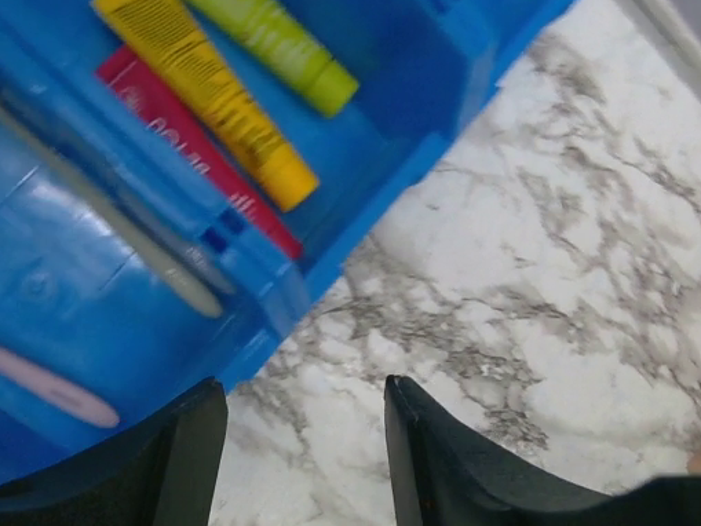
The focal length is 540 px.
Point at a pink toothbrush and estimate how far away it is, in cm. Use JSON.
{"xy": [75, 401], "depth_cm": 29.9}
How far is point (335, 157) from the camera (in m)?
0.35
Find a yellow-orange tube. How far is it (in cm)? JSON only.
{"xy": [146, 13], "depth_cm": 29.0}
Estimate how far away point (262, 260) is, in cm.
22.8
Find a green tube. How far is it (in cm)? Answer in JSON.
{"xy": [244, 8], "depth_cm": 30.2}
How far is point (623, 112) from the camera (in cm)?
43.2
